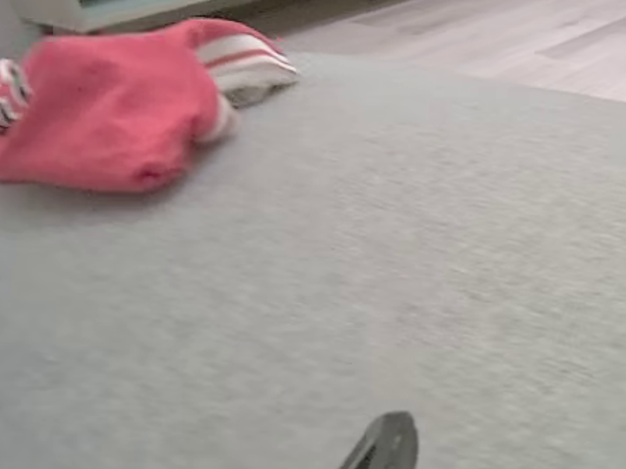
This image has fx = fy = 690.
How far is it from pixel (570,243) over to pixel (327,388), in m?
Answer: 0.094 meters
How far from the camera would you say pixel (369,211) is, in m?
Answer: 0.275 meters
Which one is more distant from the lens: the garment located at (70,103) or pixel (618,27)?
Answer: Pixel (618,27)
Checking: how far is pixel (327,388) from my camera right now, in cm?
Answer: 18.8 centimeters
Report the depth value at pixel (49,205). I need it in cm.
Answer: 35.3 centimeters
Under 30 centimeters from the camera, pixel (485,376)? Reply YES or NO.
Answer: YES
